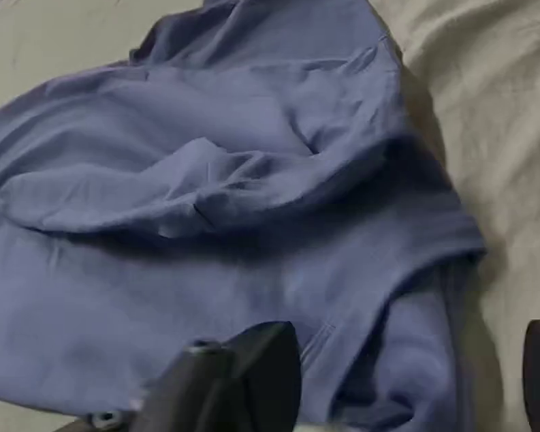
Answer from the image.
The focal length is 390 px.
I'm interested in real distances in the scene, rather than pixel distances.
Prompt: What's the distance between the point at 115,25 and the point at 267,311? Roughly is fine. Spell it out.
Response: Four hundred nine millimetres

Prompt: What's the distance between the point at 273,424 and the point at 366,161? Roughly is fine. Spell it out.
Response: One hundred eighteen millimetres

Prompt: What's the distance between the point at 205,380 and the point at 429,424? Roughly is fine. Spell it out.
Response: Eighty-nine millimetres

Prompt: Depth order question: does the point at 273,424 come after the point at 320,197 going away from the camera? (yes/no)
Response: No

